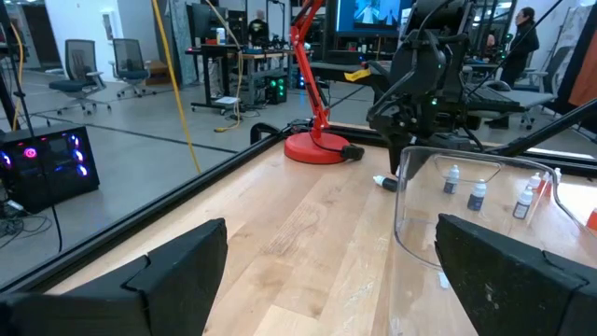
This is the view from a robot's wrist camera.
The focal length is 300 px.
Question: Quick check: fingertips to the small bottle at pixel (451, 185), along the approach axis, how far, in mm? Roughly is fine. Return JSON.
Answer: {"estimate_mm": 344}

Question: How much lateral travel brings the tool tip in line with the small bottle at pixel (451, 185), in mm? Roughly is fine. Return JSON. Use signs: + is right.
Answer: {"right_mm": 226}

